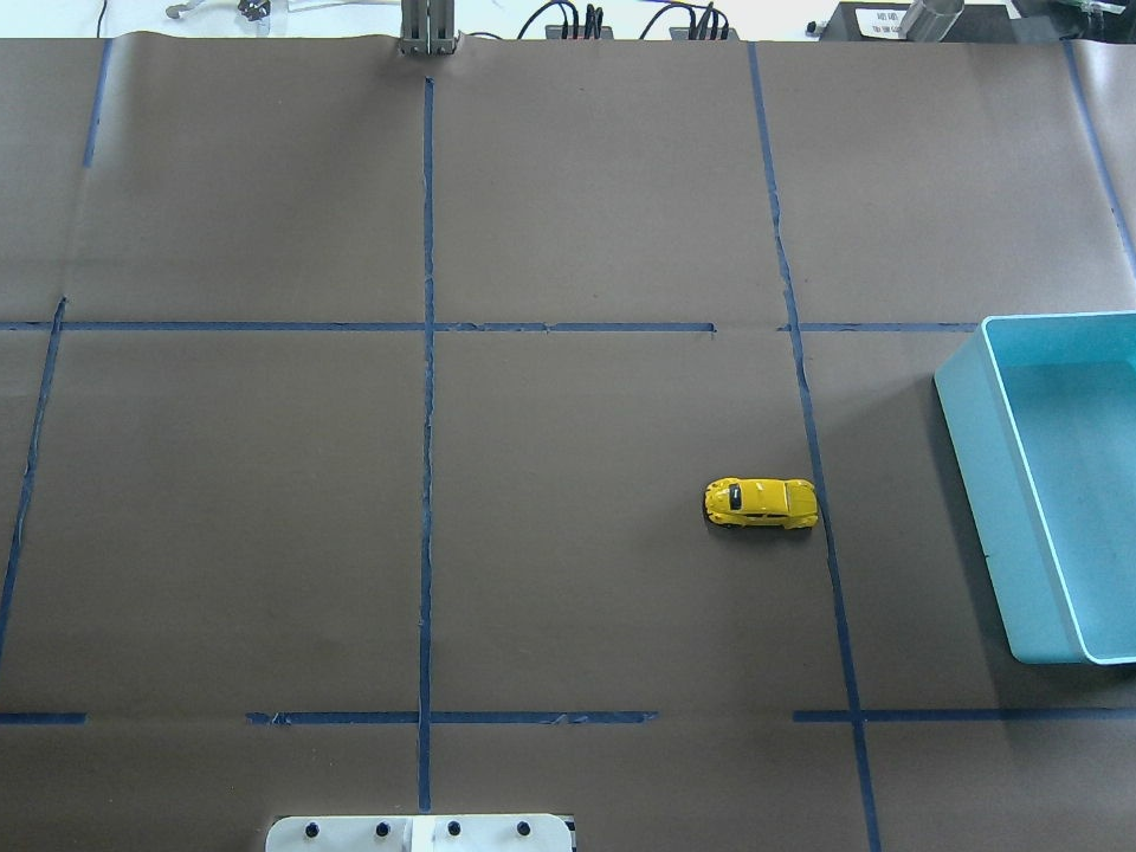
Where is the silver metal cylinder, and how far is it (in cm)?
(923, 20), 107.6 cm
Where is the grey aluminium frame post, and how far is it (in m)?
(427, 27), 0.991 m
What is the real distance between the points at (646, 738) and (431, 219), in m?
0.589
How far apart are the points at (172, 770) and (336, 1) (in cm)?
103.6
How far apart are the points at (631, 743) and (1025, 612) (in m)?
0.382
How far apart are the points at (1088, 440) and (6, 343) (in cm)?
114.0
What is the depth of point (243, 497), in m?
0.828
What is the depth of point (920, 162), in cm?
98.1
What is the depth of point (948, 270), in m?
0.931
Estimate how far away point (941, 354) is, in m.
0.887
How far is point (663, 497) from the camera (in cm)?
83.1
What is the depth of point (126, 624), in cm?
78.6
